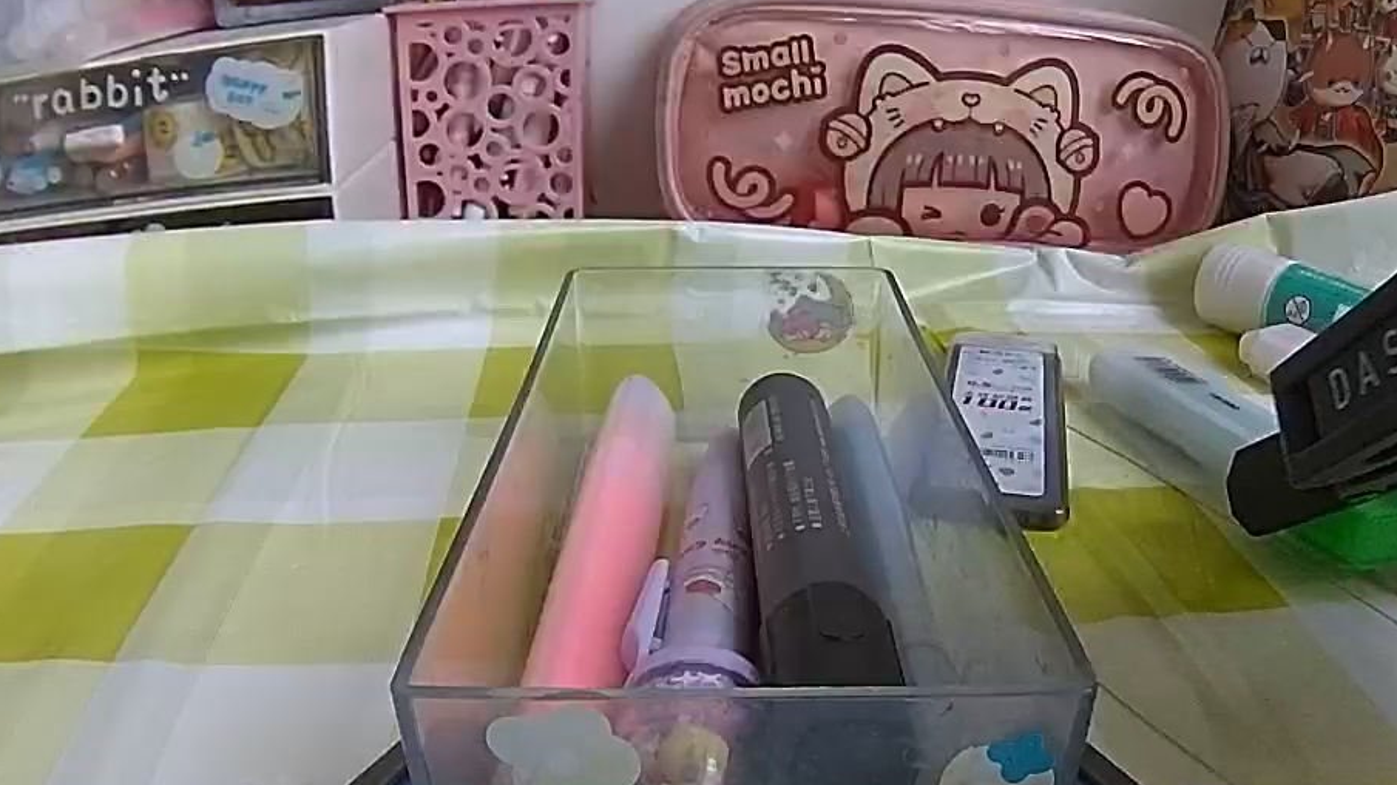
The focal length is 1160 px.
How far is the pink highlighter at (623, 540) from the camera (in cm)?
21.2
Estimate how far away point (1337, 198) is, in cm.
38.3
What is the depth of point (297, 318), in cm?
32.1
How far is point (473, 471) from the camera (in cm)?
26.2
